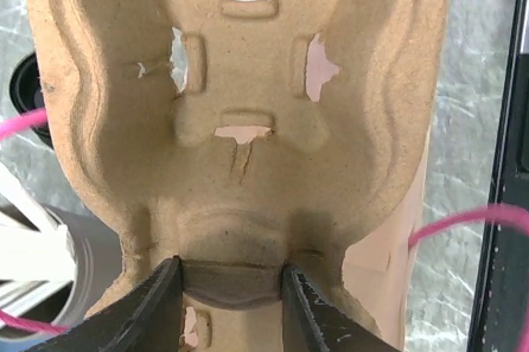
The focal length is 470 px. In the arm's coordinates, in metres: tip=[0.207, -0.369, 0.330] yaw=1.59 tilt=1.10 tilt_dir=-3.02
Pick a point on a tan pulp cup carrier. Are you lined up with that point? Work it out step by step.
Tan pulp cup carrier: pixel (285, 157)
Spot straight below the gripper: (235, 274)
Error right in the image ~ 0.016 m
Error up in the image ~ 0.041 m
Image right, in the arm's axes = (cos(yaw), sin(yaw)) = (cos(1.59), sin(1.59)) = (-0.019, 1.000)
Image up, in the arm's axes = (-sin(yaw), cos(yaw)) = (-1.000, -0.019)
Move = error right * image right + error up * image up = 0.016 * (-0.019, 1.000) + 0.041 * (-1.000, -0.019) = (-0.041, 0.015) m
Goal = tip + move = (0.207, -0.369) + (-0.041, 0.015) = (0.166, -0.354) m
Length of the move = sqrt((-0.041)**2 + 0.015**2) = 0.044 m
Lined up (within 0.02 m)? 0.044 >= 0.02, so no
